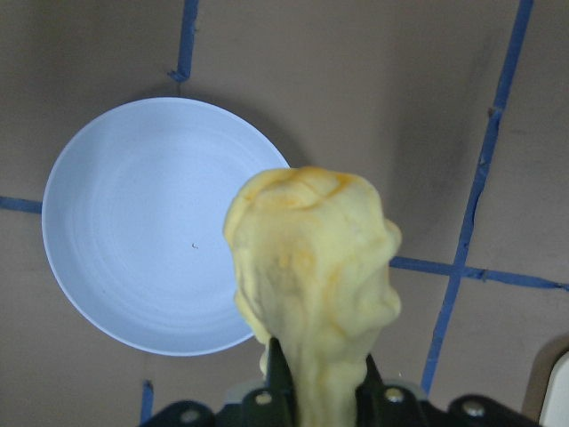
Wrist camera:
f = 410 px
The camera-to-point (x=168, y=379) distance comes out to 0.368 metres.
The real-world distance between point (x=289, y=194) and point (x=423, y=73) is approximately 0.224 metres.
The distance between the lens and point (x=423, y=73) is 0.314 metres.
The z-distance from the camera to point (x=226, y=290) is 0.345 metres.
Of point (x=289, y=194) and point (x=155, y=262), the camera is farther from point (x=155, y=262).
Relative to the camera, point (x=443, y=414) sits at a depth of 0.111 metres.
